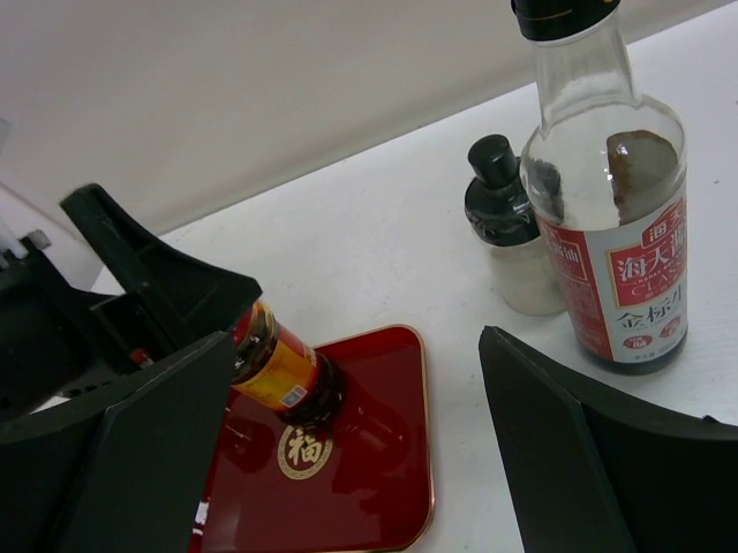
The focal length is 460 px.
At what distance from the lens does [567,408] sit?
3.21 inches

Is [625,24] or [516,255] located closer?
[516,255]

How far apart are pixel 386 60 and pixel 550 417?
532 millimetres

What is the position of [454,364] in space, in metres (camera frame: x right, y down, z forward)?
(0.066, 0.066, 0.358)

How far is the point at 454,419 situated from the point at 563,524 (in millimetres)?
255

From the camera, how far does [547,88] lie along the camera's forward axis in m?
0.166

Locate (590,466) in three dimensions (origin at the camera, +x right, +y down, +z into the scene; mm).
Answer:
(36, 30, 73)

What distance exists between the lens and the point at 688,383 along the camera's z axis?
272 millimetres

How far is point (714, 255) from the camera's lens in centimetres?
30.8

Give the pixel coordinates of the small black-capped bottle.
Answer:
(507, 230)

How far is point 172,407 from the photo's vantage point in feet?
0.335

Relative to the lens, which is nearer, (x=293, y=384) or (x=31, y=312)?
(x=31, y=312)

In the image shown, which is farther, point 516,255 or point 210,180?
point 210,180

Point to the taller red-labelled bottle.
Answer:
(611, 230)

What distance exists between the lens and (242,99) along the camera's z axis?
0.593 m

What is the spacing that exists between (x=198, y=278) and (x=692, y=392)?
11.77 inches

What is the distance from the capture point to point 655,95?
0.416 m

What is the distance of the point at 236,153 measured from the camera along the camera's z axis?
66.9 cm

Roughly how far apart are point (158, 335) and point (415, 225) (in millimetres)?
304
